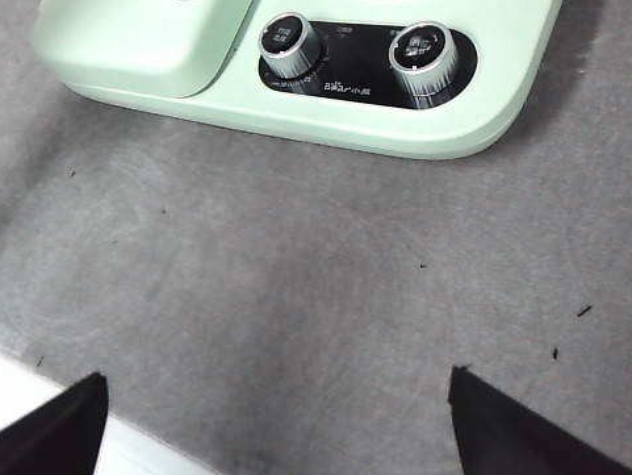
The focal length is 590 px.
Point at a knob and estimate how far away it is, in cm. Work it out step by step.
Location: (289, 42)
Edge pixels: (272, 19), (307, 71)
Size in pixels = sqrt((307 - 272)**2 + (71 - 19)**2) = 63 px
True size ~ 3.8 cm
Depth = focal length * true size / size in pixels = 590 * 3.8 / 63 = 35.6 cm
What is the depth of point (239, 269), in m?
0.396
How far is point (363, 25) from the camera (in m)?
0.349
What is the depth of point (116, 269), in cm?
44.3
